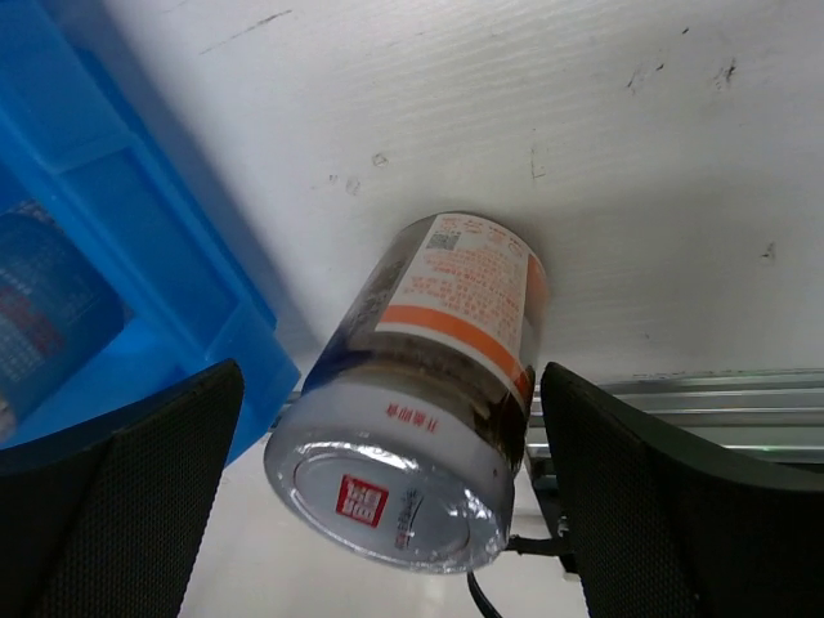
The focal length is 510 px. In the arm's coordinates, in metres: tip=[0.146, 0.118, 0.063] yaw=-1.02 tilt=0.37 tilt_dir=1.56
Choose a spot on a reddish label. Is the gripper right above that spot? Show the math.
Reddish label: at (362, 501)
Where the gripper would land: (391, 372)
Error right in the image ≈ 0.007 m, after correcting for the viewing angle (in raw pixels, the point is left of the landing spot)
Error up in the image ≈ -0.002 m
Image right, in the arm's axes = (cos(yaw), sin(yaw)) = (cos(-1.02), sin(-1.02)) = (0.523, -0.852)
Image up, in the arm's axes = (-sin(yaw), cos(yaw)) = (0.852, 0.523)
Move = error right * image right + error up * image up = 0.007 * (0.523, -0.852) + (-0.002) * (0.852, 0.523) = (0.002, -0.007) m
Target = tip + move = (0.146, 0.118) + (0.002, -0.007) = (0.148, 0.111) m
Distance to move = sqrt(0.002^2 + (-0.007)^2) = 0.007 m
Lined up (within 0.02 m)? 0.007 < 0.02, so yes
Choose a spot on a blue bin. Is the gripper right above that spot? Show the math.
Blue bin: at (79, 155)
Where the gripper would land: (391, 372)
Error right in the image ≈ -0.099 m
Error up in the image ≈ 0.051 m
Image right, in the arm's axes = (cos(yaw), sin(yaw)) = (cos(-1.02), sin(-1.02)) = (0.523, -0.852)
Image up, in the arm's axes = (-sin(yaw), cos(yaw)) = (0.852, 0.523)
Move = error right * image right + error up * image up = -0.099 * (0.523, -0.852) + 0.051 * (0.852, 0.523) = (-0.008, 0.111) m
Target = tip + move = (0.146, 0.118) + (-0.008, 0.111) = (0.138, 0.229) m
Distance to move = sqrt((-0.008)^2 + 0.111^2) = 0.111 m
Lined up (within 0.02 m)? 0.111 >= 0.02, so no
